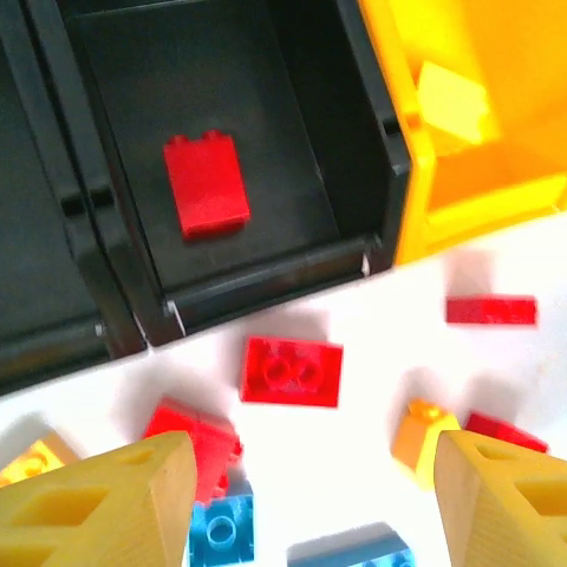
- In a per-half count of items, which half's total, left or right, does the yellow brick near x=454, y=106 add to?
- right
- For the shortest reach from an image edge to the yellow brick near x=454, y=106, should the arm enter from the left or right edge?
- right
